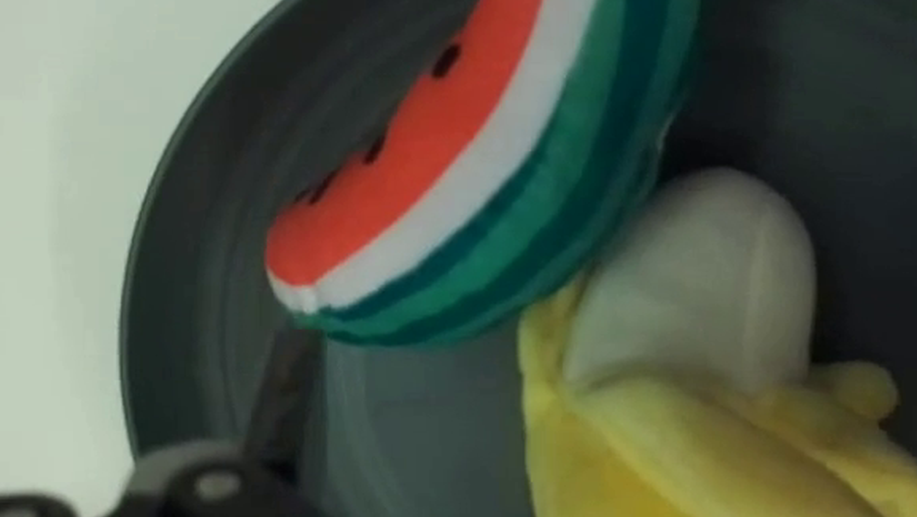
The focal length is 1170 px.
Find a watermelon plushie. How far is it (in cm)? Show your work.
Position in the image: (471, 209)
Opposite edges: (442, 51), (638, 205)
Size in pixels = sqrt((638 - 442)^2 + (205 - 51)^2) = 249 px
Real size ≈ 4.7 cm
Distance = focal length * real size / size in pixels = 1170 * 4.7 / 249 = 22.1 cm
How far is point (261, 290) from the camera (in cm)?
30.2
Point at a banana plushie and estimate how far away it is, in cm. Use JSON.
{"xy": [725, 482], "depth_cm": 19.8}
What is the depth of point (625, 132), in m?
0.207
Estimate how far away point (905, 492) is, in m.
0.207
